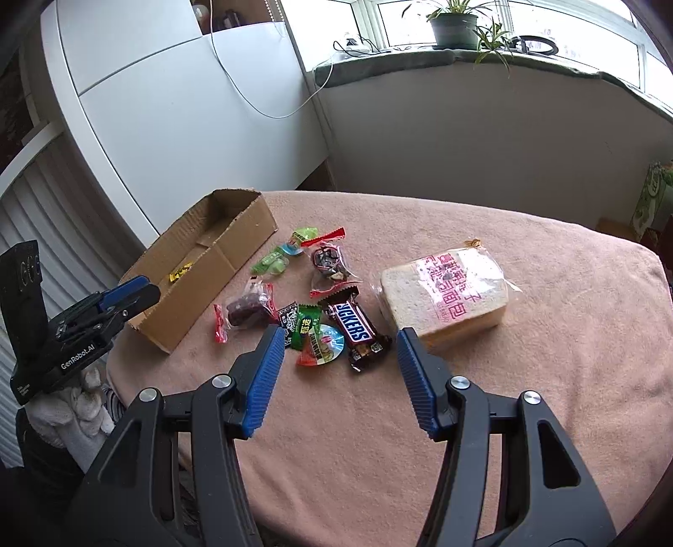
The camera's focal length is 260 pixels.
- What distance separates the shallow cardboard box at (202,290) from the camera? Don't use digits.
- Twenty-nine centimetres.
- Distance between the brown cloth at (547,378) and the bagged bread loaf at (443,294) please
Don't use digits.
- Twelve centimetres.
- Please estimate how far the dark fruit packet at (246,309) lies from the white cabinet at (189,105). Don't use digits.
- Forty-six centimetres.
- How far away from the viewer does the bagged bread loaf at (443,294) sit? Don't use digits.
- Nineteen centimetres.
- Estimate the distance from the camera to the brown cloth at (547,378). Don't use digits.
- Fifteen centimetres.
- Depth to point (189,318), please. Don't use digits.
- Twenty-nine centimetres.
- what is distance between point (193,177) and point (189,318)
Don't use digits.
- Thirty-three centimetres.
